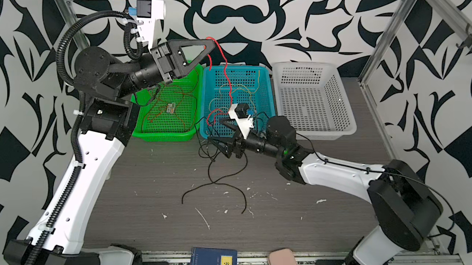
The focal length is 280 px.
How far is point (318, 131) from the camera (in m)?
1.068
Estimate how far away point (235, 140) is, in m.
0.722
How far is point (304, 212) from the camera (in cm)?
86.6
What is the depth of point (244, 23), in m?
1.082
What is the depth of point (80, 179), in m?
0.427
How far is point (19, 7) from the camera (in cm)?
78.9
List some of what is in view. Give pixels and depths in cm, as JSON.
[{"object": "white plastic basket", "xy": [313, 100], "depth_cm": 116.3}]
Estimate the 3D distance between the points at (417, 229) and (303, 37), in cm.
84.0
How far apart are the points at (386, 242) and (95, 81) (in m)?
0.595
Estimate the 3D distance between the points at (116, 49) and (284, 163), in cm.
85.1
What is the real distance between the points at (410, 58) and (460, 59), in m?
0.207
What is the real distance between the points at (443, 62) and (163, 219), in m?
0.984
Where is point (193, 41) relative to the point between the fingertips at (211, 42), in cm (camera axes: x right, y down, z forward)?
-3.2, 0.0, -1.0
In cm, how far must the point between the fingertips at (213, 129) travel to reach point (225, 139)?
7.9
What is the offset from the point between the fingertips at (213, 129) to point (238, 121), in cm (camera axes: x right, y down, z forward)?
6.5, -2.8, -8.4
